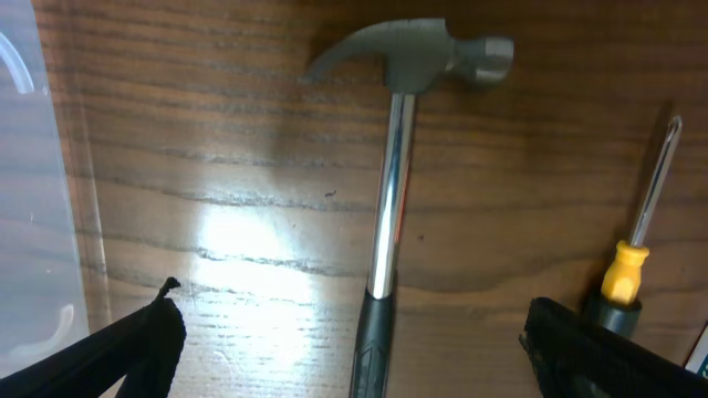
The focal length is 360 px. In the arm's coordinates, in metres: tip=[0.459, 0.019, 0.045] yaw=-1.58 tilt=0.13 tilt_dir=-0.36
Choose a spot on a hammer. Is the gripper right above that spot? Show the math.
Hammer: at (426, 54)
Where the gripper would land: (345, 242)
Offset right in the picture ≈ 0.024 m
Offset up in the picture ≈ 0.071 m
Picture right, in the arm's axes = (cos(yaw), sin(yaw)) = (cos(-1.58), sin(-1.58)) = (-0.009, -1.000)
Picture up, in the arm's axes = (-sin(yaw), cos(yaw)) = (1.000, -0.009)
Move = offset right * picture right + offset up * picture up = 0.024 * (-0.009, -1.000) + 0.071 * (1.000, -0.009) = (0.071, -0.025) m
New position = tip + move = (0.459, 0.019) + (0.071, -0.025) = (0.530, -0.006) m
Distance to move = sqrt(0.071^2 + (-0.025)^2) = 0.075 m
Lined up (within 0.02 m)? 0.075 >= 0.02, so no
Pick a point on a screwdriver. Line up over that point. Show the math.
Screwdriver: at (613, 310)
Where the gripper would land: (345, 242)
Offset right in the picture ≈ 0.108 m
Offset up in the picture ≈ -0.024 m
Picture right, in the arm's axes = (cos(yaw), sin(yaw)) = (cos(-1.58), sin(-1.58)) = (-0.009, -1.000)
Picture up, in the arm's axes = (-sin(yaw), cos(yaw)) = (1.000, -0.009)
Move = offset right * picture right + offset up * picture up = 0.108 * (-0.009, -1.000) + (-0.024) * (1.000, -0.009) = (-0.025, -0.108) m
New position = tip + move = (0.459, 0.019) + (-0.025, -0.108) = (0.434, -0.089) m
Distance to move = sqrt((-0.025)^2 + (-0.108)^2) = 0.111 m
Lined up before moving (within 0.02 m)? 0.111 >= 0.02, so no
